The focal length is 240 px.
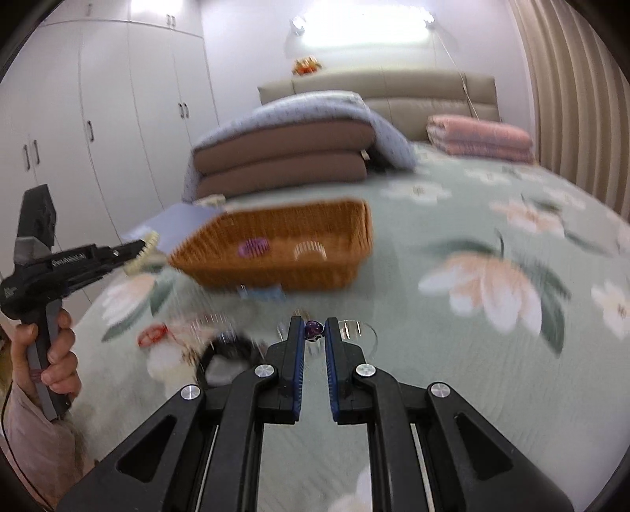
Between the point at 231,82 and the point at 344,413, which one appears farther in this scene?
the point at 231,82

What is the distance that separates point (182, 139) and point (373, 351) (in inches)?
74.54

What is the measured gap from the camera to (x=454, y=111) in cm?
131.3

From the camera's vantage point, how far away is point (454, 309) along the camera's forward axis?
23.7 cm

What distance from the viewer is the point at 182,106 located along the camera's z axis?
1374 millimetres

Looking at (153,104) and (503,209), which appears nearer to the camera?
(503,209)

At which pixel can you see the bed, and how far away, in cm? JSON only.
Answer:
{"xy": [453, 374], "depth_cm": 17.5}

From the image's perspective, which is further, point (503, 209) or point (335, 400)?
point (503, 209)

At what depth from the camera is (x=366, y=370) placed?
76 millimetres

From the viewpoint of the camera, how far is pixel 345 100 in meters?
1.053

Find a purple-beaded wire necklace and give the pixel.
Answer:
(314, 330)

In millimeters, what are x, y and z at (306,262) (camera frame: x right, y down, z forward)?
(-8, 0, 255)

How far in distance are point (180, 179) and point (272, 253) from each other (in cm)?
152.3

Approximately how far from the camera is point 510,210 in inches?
16.72

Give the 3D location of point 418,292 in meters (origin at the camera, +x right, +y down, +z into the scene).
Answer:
(0.127, 0.037, 0.274)

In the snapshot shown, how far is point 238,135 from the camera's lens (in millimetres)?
708

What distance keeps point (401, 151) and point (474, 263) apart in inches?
21.92

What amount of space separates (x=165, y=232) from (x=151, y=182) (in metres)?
1.060

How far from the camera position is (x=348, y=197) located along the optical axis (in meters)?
0.615
